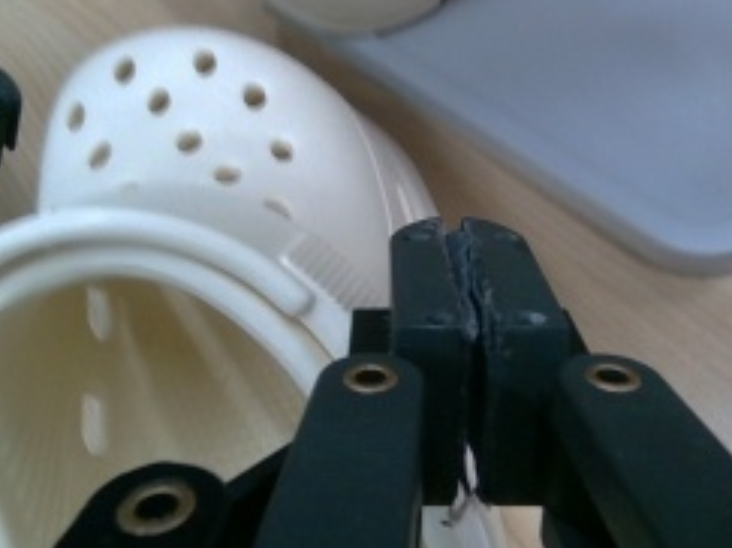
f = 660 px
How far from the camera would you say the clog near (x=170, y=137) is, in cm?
16.7 centimetres
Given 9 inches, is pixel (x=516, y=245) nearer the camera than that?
yes
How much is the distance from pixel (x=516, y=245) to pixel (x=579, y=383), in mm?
34 millimetres
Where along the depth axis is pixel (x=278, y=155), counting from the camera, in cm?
16.5 centimetres
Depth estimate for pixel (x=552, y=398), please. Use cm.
7.4 centimetres
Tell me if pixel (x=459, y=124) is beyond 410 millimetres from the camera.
no
